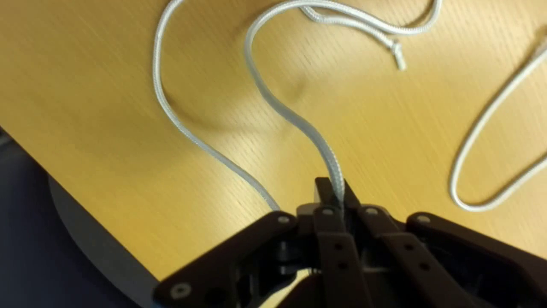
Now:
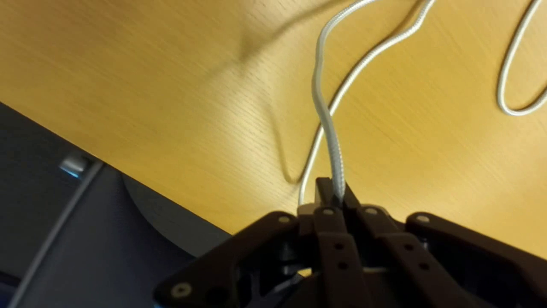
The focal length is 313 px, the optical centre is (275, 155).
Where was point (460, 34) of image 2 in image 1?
[414, 102]
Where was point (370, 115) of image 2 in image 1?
[310, 161]
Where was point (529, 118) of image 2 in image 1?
[479, 211]
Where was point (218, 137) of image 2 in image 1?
[142, 140]
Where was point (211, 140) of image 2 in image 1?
[134, 140]
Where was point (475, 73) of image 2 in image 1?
[425, 147]
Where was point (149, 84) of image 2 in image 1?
[79, 63]
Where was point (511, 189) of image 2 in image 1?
hidden
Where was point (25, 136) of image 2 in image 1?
hidden
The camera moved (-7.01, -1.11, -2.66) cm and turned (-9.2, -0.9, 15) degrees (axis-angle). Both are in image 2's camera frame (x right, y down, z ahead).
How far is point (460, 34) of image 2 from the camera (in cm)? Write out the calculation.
Match in image 1: (414, 102)
Lens distortion: small
With the camera's turn undone = (414, 102) rotated by (9.2, 0.9, -15) degrees = (401, 11)
Parallax in x = 401 − 460 = -59 px
Pixels from centre = 401 − 275 = 126 px
Depth = (focal length × move right − pixels from centre × move ahead) ÷ parallax = (313 × (-7.01) − 126 × (-2.66)) ÷ (-59) = (-2194.13 − (-335.16)) ÷ (-59) = -1858.97 ÷ (-59) = 31.5 cm
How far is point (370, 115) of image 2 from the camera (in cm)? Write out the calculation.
Match in image 1: (310, 161)
Lens distortion: small
With the camera's turn undone = (310, 161) rotated by (9.2, 0.9, -15) degrees = (309, 101)
Parallax in x = 309 − 370 = -61 px
Pixels from centre = 309 − 275 = 34 px
Depth = (focal length × move right − pixels from centre × move ahead) ÷ parallax = (313 × (-7.01) − 34 × (-2.66)) ÷ (-61) = (-2194.13 − (-90.44)) ÷ (-61) = -2103.69 ÷ (-61) = 34.5 cm
